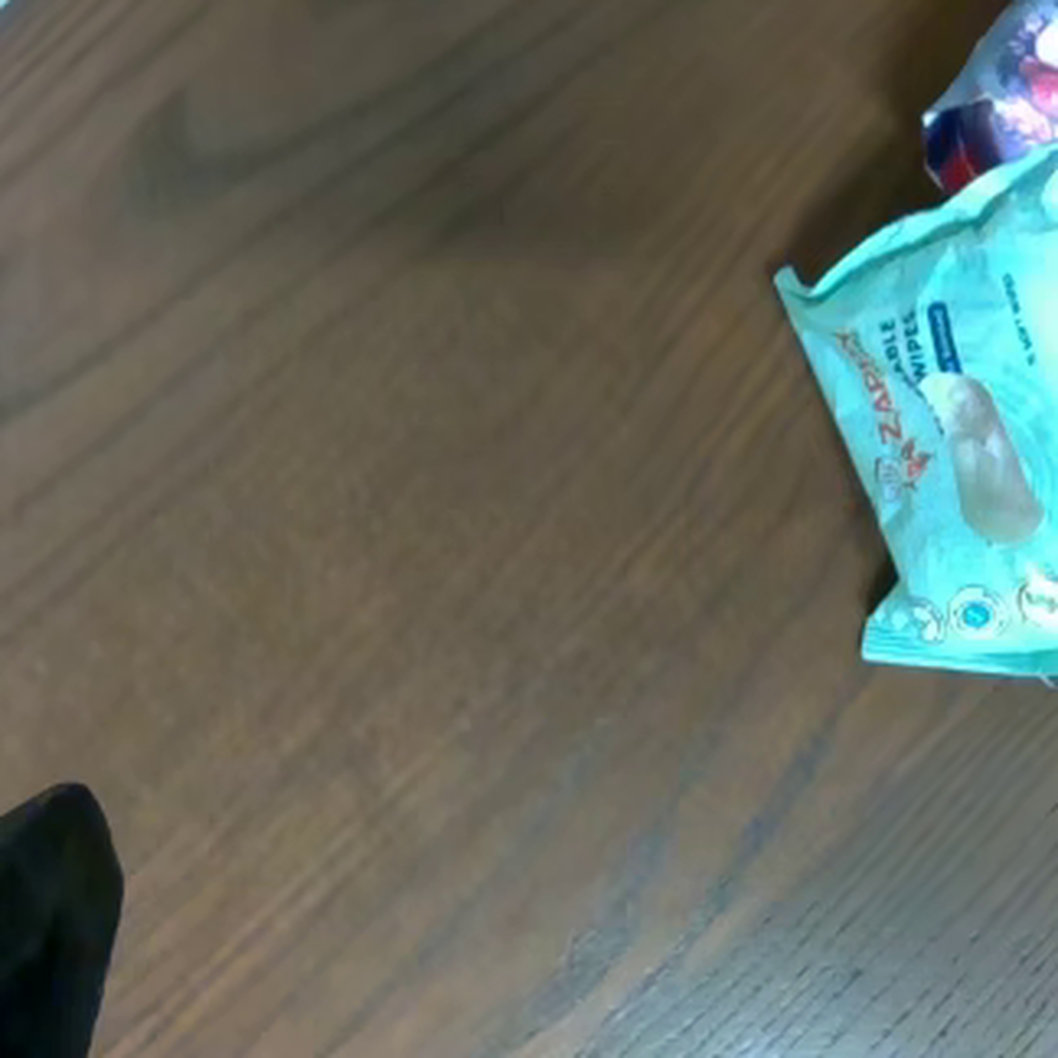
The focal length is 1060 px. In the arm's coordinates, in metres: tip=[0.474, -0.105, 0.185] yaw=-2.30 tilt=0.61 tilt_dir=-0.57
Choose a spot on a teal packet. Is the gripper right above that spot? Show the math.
Teal packet: at (948, 324)
Spot straight below the gripper: (698, 718)
Offset right in the image ≈ 0.062 m
Offset up in the image ≈ 0.094 m
Image right, in the arm's axes = (cos(yaw), sin(yaw)) = (cos(-2.30), sin(-2.30)) = (-0.666, -0.746)
Image up, in the arm's axes = (-sin(yaw), cos(yaw)) = (0.746, -0.666)
Move = offset right × image right + offset up × image up = 0.062 × (-0.666, -0.746) + 0.094 × (0.746, -0.666) = (0.029, -0.109) m
Goal = tip + move = (0.474, -0.105) + (0.029, -0.109) = (0.503, -0.214) m
Distance to move = √(0.029² + (-0.109)²) = 0.113 m
Lined up (within 0.02 m)? 0.113 ≥ 0.02, so no
